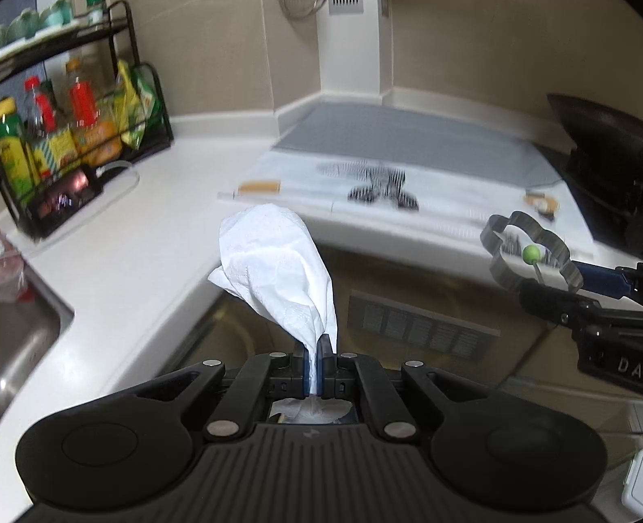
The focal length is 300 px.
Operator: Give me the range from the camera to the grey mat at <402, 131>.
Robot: around 524mm
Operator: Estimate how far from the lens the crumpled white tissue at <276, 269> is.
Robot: around 169mm
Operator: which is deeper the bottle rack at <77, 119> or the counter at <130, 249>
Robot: the bottle rack
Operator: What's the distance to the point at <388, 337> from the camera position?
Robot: around 469mm
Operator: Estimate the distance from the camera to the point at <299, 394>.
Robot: around 100mm
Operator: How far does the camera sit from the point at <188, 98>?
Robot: around 562mm
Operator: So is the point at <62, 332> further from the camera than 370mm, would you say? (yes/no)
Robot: no
